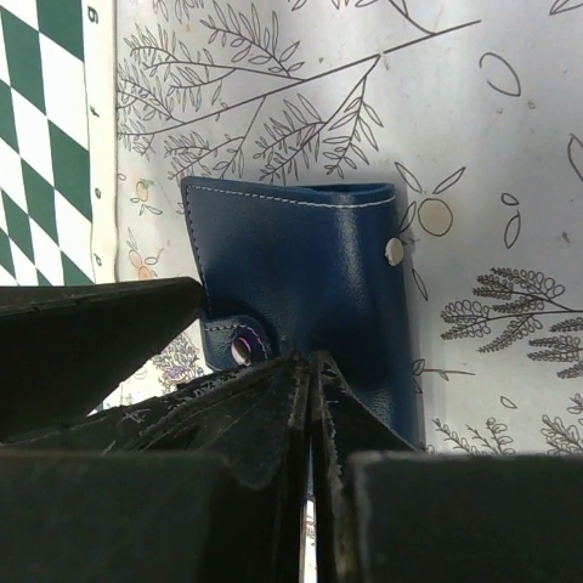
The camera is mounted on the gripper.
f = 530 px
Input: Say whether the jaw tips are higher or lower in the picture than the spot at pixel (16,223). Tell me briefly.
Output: The jaw tips are lower in the picture.
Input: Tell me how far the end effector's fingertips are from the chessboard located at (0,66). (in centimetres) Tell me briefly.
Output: Straight-line range from the fingertips to the chessboard: 22.9 cm.
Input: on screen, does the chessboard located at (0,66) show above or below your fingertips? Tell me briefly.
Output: In the frame, the chessboard located at (0,66) is above the fingertips.
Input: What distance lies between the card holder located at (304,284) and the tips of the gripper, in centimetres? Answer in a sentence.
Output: From the end effector fingertips to the card holder it is 2.3 cm.
